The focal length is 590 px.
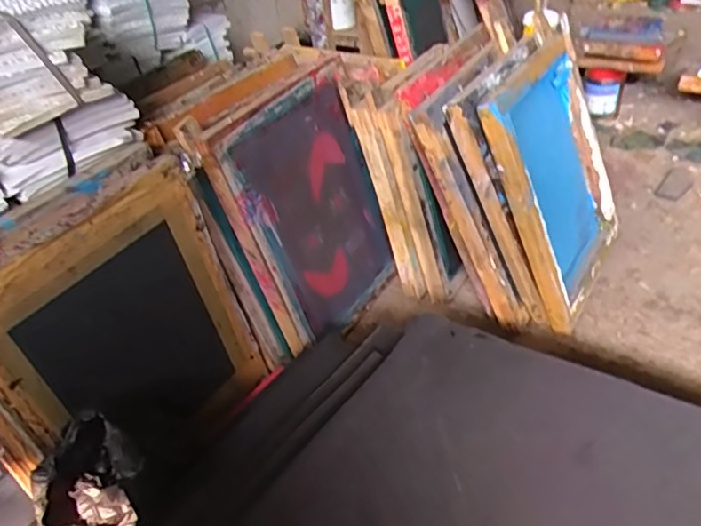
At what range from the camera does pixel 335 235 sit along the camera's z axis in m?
1.079

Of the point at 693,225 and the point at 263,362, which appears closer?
the point at 263,362

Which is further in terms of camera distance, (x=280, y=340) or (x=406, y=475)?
(x=280, y=340)

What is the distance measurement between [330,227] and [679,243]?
0.733 metres

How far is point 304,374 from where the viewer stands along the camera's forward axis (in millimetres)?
918

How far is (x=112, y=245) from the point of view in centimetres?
74.6

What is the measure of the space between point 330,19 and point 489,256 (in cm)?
99.7

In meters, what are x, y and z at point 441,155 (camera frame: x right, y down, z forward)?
(0.143, -0.169, 0.932)

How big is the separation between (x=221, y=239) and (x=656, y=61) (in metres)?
1.246

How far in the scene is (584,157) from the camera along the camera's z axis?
117.7cm

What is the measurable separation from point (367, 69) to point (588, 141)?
45.8 centimetres

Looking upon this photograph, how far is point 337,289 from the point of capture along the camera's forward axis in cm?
108.6

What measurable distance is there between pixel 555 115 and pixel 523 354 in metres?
0.506

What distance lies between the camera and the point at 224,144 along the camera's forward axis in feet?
2.777

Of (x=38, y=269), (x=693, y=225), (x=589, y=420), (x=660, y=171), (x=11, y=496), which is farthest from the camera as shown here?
(x=660, y=171)

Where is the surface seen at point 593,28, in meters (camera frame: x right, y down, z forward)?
(0.744, -0.716, 1.799)

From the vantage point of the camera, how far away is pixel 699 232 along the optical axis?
124.0 centimetres

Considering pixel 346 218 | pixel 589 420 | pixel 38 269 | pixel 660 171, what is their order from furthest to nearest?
pixel 660 171, pixel 346 218, pixel 589 420, pixel 38 269

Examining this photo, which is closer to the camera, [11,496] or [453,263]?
[11,496]

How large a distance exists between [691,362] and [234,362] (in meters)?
0.767

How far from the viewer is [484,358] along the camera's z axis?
852 millimetres

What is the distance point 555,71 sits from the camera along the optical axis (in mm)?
1087

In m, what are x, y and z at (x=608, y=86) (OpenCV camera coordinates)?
(0.698, -0.478, 1.595)
